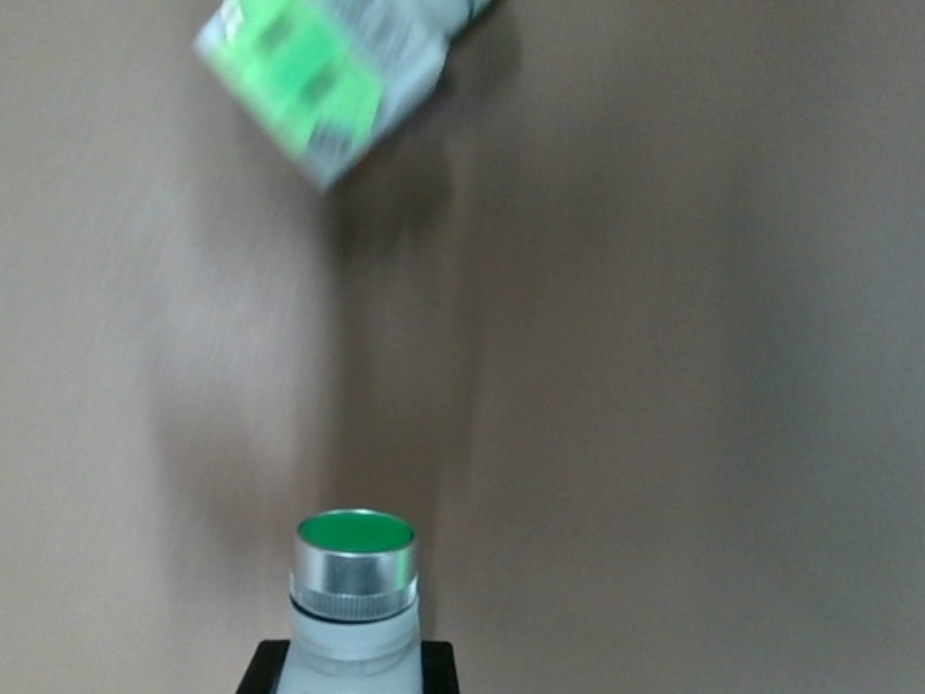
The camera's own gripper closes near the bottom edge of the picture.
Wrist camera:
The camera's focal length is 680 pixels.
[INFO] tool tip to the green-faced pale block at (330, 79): 133mm
